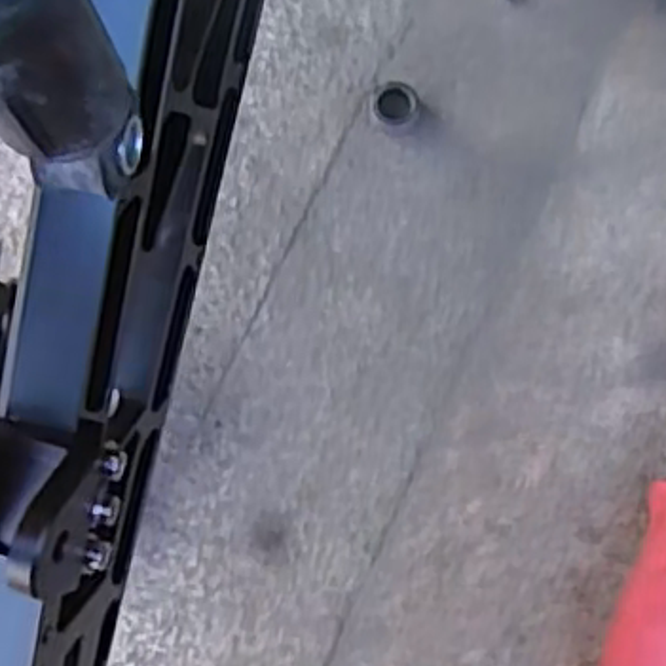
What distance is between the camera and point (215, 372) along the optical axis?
51.5cm

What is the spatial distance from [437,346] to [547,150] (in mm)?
110

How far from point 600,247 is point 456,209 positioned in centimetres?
7.1

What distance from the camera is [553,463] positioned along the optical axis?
499 millimetres

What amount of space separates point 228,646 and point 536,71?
0.31 meters

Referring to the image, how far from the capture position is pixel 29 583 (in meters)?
0.28

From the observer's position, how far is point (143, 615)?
0.50m

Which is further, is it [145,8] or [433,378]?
[433,378]

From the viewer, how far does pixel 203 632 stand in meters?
0.50

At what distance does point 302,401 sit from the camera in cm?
51.0

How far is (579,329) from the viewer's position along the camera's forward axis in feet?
1.67

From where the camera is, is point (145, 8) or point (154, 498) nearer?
point (145, 8)

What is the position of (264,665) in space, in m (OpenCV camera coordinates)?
(-0.030, 0.149, 0.491)

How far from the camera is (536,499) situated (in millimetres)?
497

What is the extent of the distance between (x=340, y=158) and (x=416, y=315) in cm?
8.6

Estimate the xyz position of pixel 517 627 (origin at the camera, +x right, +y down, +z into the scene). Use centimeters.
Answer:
(8.3, 13.3, 48.9)

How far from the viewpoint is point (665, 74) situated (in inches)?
20.62

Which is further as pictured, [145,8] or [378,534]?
[378,534]

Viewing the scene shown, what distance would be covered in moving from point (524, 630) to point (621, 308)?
6.13 inches

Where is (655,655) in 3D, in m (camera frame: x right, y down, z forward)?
(0.136, 0.136, 0.456)

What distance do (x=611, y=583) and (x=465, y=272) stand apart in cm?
15.7
